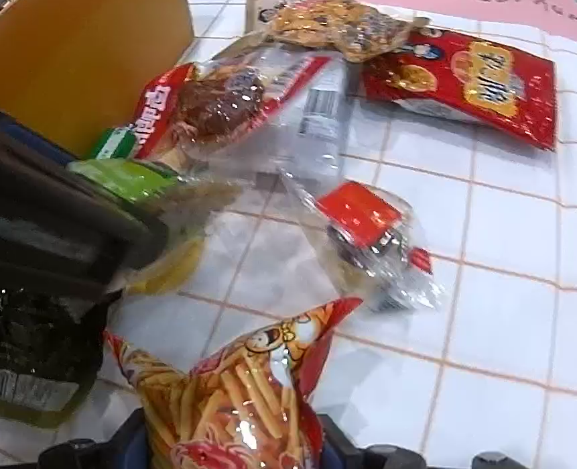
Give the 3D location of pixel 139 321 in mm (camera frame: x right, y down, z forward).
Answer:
(-67, 38, 216)

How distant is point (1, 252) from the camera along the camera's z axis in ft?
0.22

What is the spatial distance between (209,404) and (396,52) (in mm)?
223

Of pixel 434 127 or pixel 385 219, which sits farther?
pixel 434 127

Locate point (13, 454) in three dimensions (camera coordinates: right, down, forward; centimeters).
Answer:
(-12.2, 9.5, 18.3)

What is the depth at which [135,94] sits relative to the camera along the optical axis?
0.945 feet

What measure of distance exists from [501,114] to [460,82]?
2.9 cm

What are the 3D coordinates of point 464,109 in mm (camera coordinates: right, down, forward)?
(92, -67, 247)

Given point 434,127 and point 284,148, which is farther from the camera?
point 434,127

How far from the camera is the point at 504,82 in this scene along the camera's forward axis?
10.07 inches

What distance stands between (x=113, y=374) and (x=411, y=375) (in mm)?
125

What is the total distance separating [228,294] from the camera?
0.22 meters

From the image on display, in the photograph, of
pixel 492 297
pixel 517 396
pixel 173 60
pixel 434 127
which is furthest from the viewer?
pixel 173 60

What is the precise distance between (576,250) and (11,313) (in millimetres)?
260

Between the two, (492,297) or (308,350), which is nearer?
(308,350)

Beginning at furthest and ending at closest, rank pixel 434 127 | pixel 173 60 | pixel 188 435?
pixel 173 60, pixel 434 127, pixel 188 435

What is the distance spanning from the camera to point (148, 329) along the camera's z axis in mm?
213

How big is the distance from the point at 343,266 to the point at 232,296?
55 mm

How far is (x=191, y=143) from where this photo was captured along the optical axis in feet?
0.73

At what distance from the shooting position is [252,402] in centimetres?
11.7

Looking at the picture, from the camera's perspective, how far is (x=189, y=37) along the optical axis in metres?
0.34

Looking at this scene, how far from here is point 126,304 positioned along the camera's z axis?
22.1 centimetres

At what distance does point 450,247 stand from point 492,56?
0.426 ft
